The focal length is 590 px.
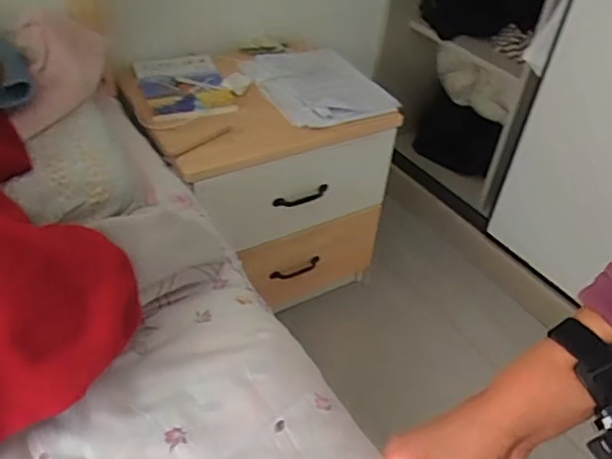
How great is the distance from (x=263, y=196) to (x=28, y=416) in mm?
603

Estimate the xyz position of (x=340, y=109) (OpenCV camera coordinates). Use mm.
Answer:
(68, -234, 1146)

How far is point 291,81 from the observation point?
1223 mm

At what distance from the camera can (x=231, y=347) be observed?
0.73 meters

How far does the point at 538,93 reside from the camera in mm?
1250

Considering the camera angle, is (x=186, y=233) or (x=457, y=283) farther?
(x=457, y=283)

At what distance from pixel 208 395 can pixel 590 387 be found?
433 mm

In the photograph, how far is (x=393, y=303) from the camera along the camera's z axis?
1491 mm

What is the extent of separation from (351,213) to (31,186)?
0.66 metres

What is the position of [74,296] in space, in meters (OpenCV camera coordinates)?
(-0.231, 0.067, 0.584)

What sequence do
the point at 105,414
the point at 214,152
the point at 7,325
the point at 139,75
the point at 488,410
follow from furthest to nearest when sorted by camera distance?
the point at 139,75 > the point at 214,152 > the point at 105,414 > the point at 7,325 > the point at 488,410

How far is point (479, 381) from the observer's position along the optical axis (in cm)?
147.7

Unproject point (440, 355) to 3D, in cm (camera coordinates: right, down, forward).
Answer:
(33.7, 31.5, 147.0)

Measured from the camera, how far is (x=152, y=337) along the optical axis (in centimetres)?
74.1

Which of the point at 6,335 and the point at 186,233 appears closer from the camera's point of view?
the point at 6,335

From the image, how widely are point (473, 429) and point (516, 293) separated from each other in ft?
4.08

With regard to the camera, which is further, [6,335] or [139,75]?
[139,75]

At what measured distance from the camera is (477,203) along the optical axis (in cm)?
168.5

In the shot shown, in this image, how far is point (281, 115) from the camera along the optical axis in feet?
3.70

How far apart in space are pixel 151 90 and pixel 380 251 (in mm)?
706

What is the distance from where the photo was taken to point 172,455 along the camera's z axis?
0.63 metres

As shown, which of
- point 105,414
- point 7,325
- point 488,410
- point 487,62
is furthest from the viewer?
point 487,62

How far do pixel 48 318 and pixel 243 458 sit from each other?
0.25 metres
